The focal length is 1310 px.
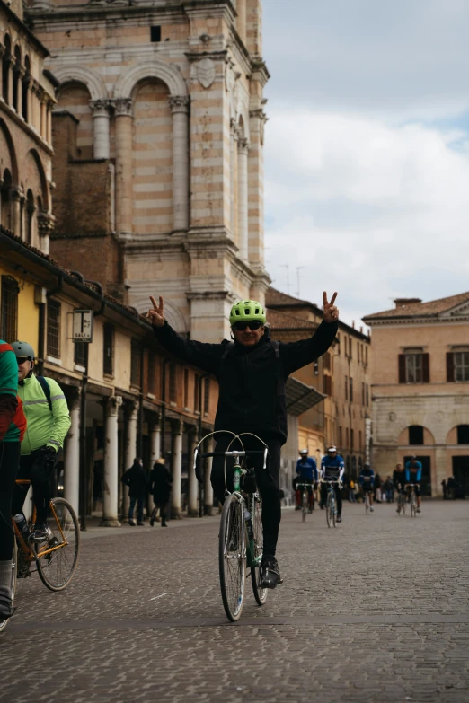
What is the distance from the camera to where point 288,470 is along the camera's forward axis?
194 ft

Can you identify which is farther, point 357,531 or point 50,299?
point 50,299

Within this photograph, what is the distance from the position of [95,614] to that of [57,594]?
1.69 metres

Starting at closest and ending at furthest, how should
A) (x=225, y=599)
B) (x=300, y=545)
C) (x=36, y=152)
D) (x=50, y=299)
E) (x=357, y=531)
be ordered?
1. (x=225, y=599)
2. (x=300, y=545)
3. (x=357, y=531)
4. (x=50, y=299)
5. (x=36, y=152)

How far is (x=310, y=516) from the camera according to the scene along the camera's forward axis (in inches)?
1505

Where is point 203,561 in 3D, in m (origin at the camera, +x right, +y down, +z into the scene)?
(-0.36, 2.45, 15.32)

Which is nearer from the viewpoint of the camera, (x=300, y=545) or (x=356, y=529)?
(x=300, y=545)

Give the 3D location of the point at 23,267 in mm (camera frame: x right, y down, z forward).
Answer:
(-4161, -1668, 25938)

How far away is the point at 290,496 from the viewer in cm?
6000

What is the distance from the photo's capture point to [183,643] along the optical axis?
7.62 m

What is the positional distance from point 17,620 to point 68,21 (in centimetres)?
5231

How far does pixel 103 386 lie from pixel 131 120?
27178mm

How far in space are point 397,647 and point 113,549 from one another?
1226cm

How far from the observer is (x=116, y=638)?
7.93m

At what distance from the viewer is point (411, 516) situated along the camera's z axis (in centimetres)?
3609

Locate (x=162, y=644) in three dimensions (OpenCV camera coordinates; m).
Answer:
(-0.42, 1.70, 7.61)

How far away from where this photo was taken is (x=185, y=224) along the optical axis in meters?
56.8

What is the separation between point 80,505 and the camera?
104 feet

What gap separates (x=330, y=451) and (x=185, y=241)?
94.7ft

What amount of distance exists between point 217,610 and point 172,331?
2027 millimetres

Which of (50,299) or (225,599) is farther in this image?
(50,299)

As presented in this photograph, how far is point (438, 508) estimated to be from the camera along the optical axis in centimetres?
5088

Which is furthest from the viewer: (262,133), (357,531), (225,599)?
(262,133)
